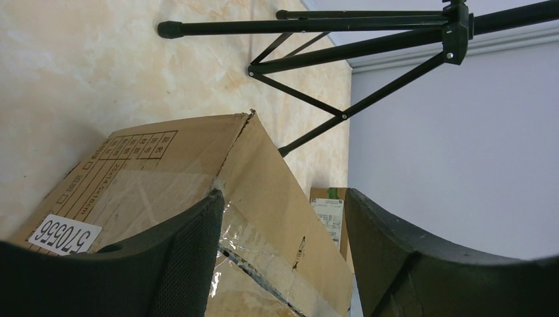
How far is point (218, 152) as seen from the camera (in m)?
0.16

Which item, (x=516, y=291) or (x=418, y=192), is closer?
(x=516, y=291)

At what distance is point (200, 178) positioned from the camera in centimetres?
15.3

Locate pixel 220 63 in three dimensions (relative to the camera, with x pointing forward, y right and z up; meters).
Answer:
(0.402, -0.090, 0.135)

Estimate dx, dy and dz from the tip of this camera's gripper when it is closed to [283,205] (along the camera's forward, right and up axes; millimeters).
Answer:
(49, 0, -13)

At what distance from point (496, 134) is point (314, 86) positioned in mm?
493

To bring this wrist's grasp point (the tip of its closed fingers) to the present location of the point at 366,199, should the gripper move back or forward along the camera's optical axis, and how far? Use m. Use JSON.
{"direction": "back", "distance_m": 0.023}

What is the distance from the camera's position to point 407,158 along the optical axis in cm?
83.4

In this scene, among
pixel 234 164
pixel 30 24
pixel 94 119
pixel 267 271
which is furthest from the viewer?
pixel 94 119

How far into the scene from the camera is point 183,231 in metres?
0.09

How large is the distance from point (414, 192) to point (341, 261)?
0.61m

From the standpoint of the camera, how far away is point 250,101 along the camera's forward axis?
460mm

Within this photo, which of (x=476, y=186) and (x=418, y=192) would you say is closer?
(x=476, y=186)

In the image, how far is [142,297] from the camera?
63mm

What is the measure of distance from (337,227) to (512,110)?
55.6 cm

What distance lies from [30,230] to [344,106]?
770 mm

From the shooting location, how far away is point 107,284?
51 mm

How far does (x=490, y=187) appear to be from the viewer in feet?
2.37

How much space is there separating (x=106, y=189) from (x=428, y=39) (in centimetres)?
33.9

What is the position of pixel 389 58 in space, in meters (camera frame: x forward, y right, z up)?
(0.861, 0.319, 0.303)

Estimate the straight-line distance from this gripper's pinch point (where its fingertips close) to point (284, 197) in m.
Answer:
0.05

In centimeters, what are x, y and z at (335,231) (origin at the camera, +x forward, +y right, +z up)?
(59.3, 10.7, -15.1)

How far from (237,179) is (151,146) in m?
0.08

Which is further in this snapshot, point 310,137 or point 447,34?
point 310,137

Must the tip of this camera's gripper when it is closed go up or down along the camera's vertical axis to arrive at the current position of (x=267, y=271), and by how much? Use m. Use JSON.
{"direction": "down", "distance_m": 0.053}

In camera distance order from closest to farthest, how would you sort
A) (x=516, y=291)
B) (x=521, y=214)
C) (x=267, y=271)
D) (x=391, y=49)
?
(x=516, y=291)
(x=267, y=271)
(x=391, y=49)
(x=521, y=214)

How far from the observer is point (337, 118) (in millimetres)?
422
